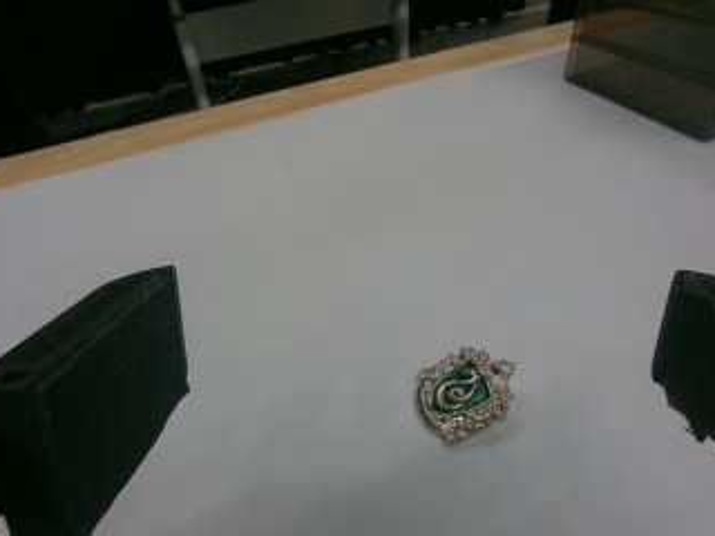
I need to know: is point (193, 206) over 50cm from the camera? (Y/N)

N.

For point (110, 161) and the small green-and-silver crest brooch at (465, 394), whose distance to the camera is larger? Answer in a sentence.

Comparing the small green-and-silver crest brooch at (465, 394) and point (110, 161), the more distant object is point (110, 161).

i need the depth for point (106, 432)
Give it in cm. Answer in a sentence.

The z-distance from the camera to point (106, 432) is 6.9cm.

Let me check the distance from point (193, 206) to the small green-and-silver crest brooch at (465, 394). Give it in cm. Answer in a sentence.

From point (193, 206) to the small green-and-silver crest brooch at (465, 394) it is 21.2cm.

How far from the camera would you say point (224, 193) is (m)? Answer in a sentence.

Looking through the camera, point (224, 193) is about 0.321m away.

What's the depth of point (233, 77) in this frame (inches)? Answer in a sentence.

The distance between the lens and point (233, 77) is 81.9in.

